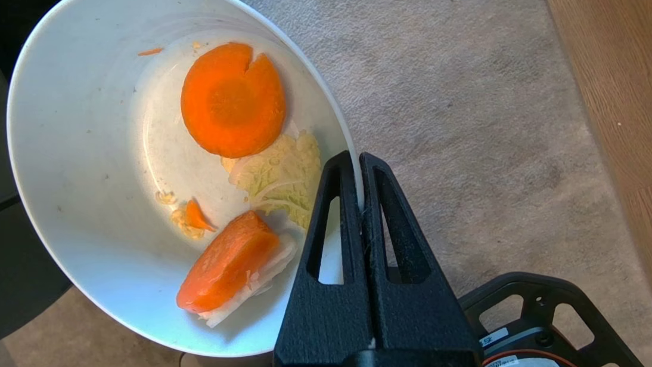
**Let me check the distance from the surface at [450, 84] to the surface at [51, 67].**
Around 698 mm, point to point.

**Measure how far the surface at [400, 113] and the surface at [171, 167] are from each other.**
approx 634 mm

**What distance is the surface at [51, 67] from the camera at?**
124 mm.

**Which one is deeper in the image, the surface at [171, 167] or the surface at [623, 18]?**
Probably the surface at [623, 18].

**Between the surface at [623, 18] and the surface at [375, 8], what's the distance?**
approx 436 mm

**How far is the surface at [375, 8] from where the picture was taken?**
It's roughly 715 mm from the lens.

**How much distance separates the camera from the surface at [400, 113]?**
That's 745 mm.

**what is distance of the surface at [492, 144] to the camera**
Estimated at 732 mm.

